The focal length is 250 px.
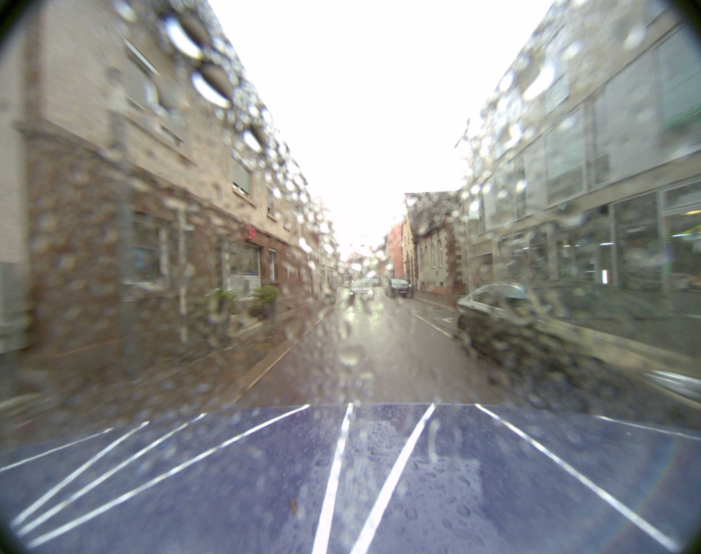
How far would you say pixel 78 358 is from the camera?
10.9 ft

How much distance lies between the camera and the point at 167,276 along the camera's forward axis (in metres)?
5.04

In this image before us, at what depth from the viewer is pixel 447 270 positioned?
62.8 feet

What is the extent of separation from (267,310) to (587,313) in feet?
25.9

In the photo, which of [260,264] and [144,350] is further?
[260,264]

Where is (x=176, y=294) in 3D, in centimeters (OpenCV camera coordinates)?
(-323, 27, 454)

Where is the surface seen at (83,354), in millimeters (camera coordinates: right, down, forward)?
(-3707, 1028, 3397)

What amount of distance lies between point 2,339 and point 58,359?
21.4 inches

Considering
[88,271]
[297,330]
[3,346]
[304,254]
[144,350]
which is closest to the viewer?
[3,346]

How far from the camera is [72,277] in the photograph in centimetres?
333

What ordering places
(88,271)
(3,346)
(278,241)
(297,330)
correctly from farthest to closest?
(278,241) > (297,330) > (88,271) > (3,346)

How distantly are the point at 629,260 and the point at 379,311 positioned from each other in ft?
28.6

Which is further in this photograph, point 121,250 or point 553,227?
point 553,227

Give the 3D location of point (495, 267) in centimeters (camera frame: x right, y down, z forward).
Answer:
(706, -58, 1211)

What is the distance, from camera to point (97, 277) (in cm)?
363

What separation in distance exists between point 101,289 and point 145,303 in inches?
26.7

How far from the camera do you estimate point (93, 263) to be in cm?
359

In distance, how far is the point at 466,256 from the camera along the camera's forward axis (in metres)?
15.1

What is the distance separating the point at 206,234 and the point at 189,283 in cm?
138

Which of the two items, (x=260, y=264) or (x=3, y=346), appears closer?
(x=3, y=346)

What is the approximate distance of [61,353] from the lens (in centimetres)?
315

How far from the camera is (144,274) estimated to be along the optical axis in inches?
184

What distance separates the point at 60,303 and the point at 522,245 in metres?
12.8
